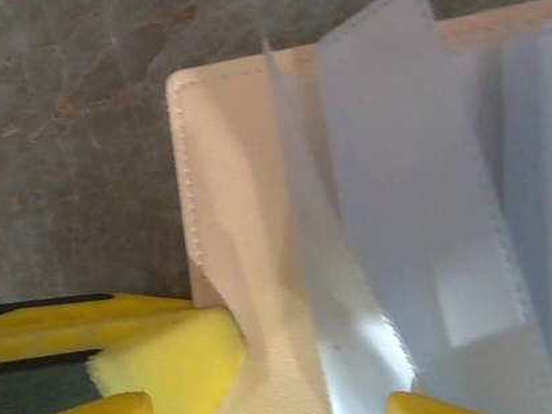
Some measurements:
When the spot at pixel (201, 16) and the spot at pixel (401, 283) are compared by distance to the camera, the closer is the spot at pixel (401, 283).
For the spot at pixel (253, 311) versus the spot at pixel (113, 371), the deeper object is the spot at pixel (253, 311).
The spot at pixel (411, 71) is at a depth of 10 centimetres.
